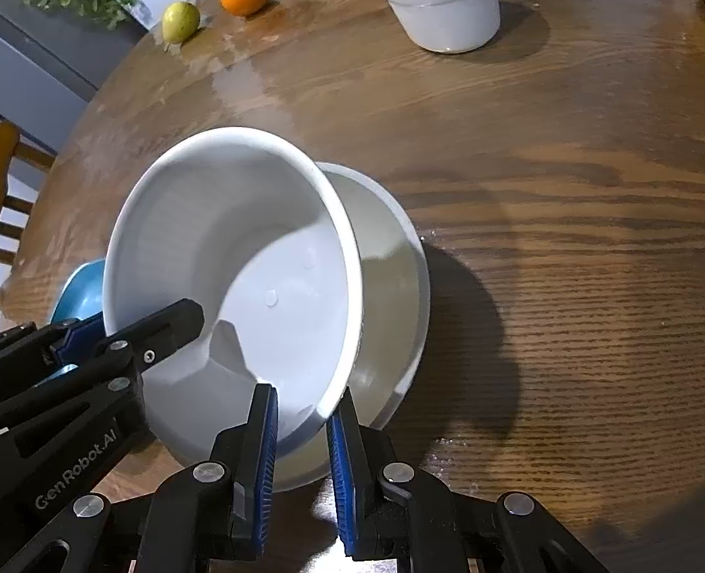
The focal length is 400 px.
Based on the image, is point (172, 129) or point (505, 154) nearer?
point (505, 154)

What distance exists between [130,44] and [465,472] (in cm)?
167.3

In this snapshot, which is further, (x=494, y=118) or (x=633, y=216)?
(x=494, y=118)

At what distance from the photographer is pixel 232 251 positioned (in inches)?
6.66

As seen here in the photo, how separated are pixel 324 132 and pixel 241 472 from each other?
0.769 feet

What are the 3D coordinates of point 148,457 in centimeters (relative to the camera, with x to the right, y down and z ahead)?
(-13.1, 11.4, 21.8)

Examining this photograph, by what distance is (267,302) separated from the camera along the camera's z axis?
0.543 ft

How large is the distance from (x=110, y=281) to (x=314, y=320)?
88 millimetres

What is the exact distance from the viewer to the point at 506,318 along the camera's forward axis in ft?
0.559

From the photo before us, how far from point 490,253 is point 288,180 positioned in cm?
10.4

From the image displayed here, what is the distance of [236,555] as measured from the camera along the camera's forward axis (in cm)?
6.1

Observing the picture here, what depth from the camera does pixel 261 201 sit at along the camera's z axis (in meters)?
0.153

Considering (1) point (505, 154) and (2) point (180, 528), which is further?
(1) point (505, 154)

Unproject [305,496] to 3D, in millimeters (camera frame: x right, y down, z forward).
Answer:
(-20, 102, 174)

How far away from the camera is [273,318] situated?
0.535 ft

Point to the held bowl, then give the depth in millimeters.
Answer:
[232, 266], 172 millimeters

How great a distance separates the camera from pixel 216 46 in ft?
1.307

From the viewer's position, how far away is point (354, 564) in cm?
15.2
